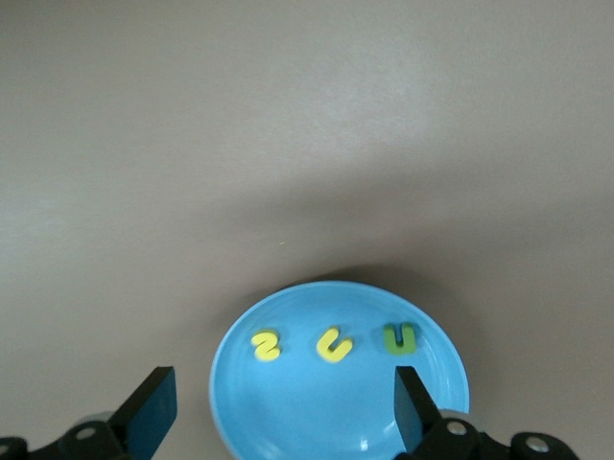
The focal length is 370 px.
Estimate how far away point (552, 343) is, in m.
0.277
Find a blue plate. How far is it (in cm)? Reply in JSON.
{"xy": [295, 406], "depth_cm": 30.8}
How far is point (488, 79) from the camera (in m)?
0.244
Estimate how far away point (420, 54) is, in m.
0.246
